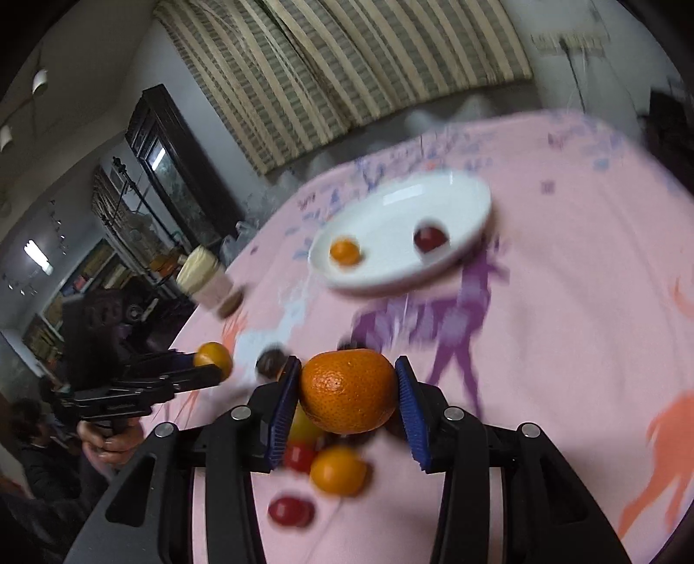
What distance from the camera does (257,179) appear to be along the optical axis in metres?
1.459

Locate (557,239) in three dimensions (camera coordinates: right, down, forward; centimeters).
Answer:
(20.7, -5.6, 20.1)

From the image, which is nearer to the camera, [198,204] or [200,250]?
[200,250]

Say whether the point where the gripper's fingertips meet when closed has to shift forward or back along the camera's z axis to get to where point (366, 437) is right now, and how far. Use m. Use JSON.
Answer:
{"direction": "forward", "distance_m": 0.050}

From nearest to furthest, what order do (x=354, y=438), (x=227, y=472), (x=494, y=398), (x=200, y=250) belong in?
(x=227, y=472), (x=494, y=398), (x=354, y=438), (x=200, y=250)

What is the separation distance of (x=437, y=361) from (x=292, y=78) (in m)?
1.169

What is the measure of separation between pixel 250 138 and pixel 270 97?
0.900 ft

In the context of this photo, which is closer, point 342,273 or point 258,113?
point 342,273

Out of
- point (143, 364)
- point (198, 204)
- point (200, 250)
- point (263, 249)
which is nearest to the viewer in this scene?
point (143, 364)

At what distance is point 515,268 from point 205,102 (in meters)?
1.741

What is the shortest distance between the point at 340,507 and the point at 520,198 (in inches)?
14.84

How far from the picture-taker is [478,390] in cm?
16.2

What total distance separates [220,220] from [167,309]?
8.119ft

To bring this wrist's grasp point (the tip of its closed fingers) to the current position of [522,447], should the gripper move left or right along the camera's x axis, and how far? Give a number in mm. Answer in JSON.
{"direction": "right", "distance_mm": 50}

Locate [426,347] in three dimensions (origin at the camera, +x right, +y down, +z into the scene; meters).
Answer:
(0.064, 0.043, 0.210)

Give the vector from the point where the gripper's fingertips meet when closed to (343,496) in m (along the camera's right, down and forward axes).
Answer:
(-0.005, 0.093, 0.008)

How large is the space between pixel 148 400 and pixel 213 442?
0.137m

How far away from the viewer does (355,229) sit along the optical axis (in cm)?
41.7

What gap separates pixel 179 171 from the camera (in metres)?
1.314

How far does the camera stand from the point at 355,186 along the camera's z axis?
57.7cm

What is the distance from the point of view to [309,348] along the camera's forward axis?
285 millimetres

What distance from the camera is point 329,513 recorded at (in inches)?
5.56

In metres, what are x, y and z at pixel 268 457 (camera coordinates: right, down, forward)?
(-0.023, 0.046, 0.064)

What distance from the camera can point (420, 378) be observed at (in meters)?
0.194

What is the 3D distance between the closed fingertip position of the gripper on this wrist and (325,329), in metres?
0.166

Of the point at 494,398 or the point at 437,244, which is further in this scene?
the point at 437,244

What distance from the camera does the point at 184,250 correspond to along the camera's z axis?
1992mm
